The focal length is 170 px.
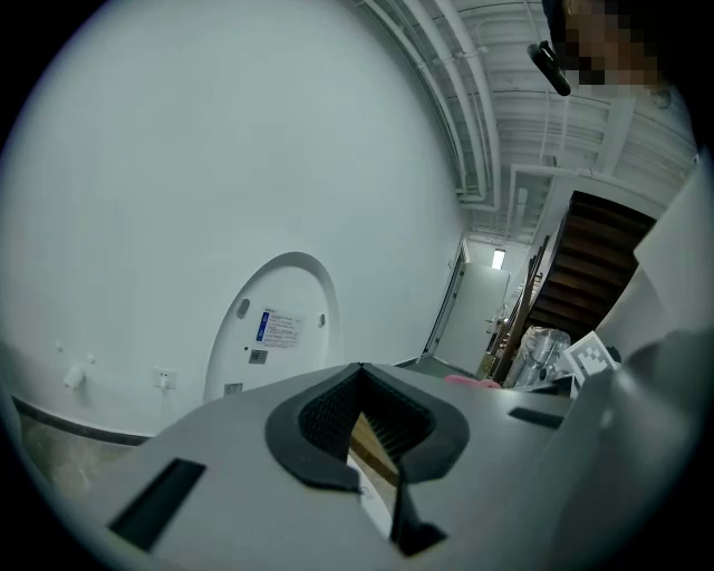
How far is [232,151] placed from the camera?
34.6cm

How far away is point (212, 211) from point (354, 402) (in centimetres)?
56.9

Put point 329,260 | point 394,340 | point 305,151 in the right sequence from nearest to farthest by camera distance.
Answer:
point 305,151 → point 329,260 → point 394,340

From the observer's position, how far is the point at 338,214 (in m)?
0.683

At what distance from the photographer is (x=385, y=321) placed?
120.8cm

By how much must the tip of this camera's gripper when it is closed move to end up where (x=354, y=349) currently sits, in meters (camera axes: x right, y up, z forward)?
(-0.029, -0.363, 0.917)

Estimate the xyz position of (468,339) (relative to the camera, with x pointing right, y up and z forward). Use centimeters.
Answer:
(204.1, -102.8, 270.9)

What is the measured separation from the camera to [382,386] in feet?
0.271

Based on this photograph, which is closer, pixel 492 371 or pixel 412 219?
pixel 412 219

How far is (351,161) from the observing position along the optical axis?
25.60 inches

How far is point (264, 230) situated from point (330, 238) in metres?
0.270

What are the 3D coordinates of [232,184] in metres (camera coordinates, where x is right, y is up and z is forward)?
(-0.366, 0.293, 0.384)

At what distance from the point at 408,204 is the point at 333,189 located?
64.1 cm

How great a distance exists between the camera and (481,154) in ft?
3.642

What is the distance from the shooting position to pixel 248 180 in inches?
16.12

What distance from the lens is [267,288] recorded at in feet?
1.328

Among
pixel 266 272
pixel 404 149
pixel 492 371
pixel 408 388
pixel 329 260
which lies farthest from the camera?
pixel 492 371

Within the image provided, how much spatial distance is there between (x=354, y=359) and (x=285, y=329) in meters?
0.732

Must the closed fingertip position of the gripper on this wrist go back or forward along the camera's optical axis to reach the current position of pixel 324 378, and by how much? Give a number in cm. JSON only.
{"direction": "back", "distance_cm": 2.5}

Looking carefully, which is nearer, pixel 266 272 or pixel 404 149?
pixel 266 272

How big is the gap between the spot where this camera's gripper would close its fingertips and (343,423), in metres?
0.043

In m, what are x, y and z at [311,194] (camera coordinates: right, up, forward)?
(-0.170, 0.334, 0.571)

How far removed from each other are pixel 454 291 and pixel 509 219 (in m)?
1.725

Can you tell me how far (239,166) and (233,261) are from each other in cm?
28.9

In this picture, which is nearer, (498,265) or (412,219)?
(412,219)

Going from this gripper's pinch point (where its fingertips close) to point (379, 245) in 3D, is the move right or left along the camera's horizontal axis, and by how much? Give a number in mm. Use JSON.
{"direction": "right", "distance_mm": 119}

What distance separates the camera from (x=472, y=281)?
2.956m
